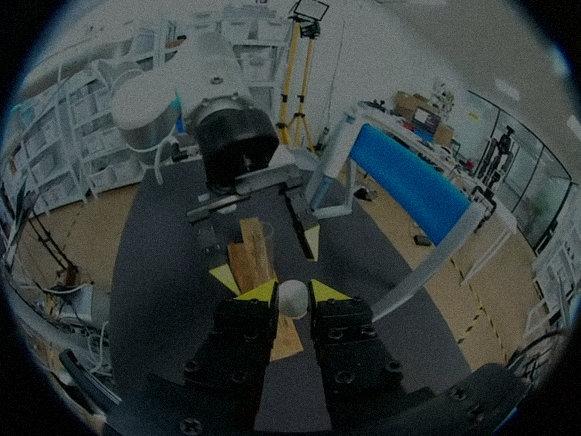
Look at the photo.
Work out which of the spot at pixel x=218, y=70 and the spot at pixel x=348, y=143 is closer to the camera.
the spot at pixel x=218, y=70
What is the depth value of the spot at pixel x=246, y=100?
19.5 cm
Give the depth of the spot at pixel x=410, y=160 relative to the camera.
21.9 cm
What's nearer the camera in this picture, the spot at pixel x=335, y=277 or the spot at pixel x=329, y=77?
the spot at pixel x=335, y=277
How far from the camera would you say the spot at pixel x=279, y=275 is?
36.3 cm
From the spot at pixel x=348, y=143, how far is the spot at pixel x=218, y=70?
23.2 cm
